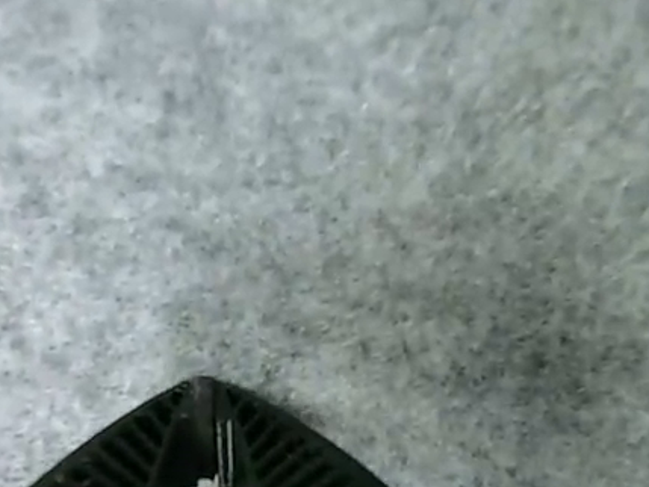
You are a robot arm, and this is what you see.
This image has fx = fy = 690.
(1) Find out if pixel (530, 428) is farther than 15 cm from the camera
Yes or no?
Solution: no
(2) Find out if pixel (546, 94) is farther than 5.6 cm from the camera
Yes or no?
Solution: yes
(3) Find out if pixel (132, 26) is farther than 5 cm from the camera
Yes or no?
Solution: yes
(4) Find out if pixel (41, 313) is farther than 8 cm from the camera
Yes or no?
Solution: yes
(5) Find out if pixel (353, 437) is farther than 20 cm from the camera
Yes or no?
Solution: no
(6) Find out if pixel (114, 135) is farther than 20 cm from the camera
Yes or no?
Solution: no
